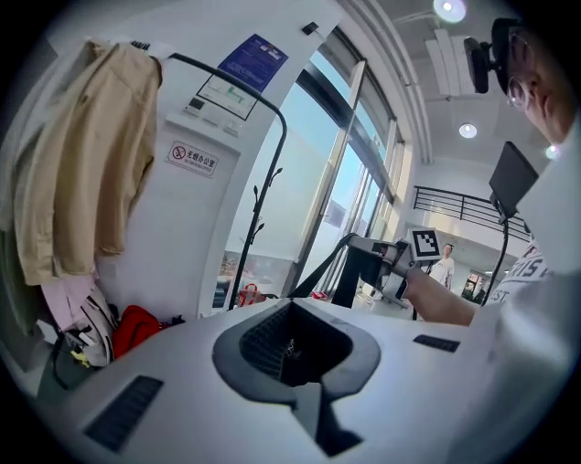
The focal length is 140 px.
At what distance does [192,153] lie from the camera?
56.7cm

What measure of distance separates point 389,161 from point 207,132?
143.06 inches

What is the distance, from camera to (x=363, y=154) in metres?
1.904

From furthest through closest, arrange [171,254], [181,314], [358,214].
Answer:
[358,214] → [181,314] → [171,254]

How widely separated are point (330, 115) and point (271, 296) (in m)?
2.277

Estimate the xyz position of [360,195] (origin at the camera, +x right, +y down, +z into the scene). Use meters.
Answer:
(1.182, -0.609, 2.137)

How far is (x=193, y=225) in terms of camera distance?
667 mm

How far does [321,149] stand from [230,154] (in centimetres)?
119.5

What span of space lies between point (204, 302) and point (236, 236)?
593 millimetres

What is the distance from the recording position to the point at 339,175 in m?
1.743

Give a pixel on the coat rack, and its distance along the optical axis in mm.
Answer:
[252, 228], 630 mm

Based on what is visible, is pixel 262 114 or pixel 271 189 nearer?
pixel 262 114

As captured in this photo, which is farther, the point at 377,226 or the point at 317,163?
the point at 377,226

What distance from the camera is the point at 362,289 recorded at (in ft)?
10.238

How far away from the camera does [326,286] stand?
7.452 feet

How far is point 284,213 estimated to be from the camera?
1408 mm

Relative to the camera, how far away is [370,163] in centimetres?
207.0

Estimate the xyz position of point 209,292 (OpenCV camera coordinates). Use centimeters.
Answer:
(-53.4, 40.4, 79.9)
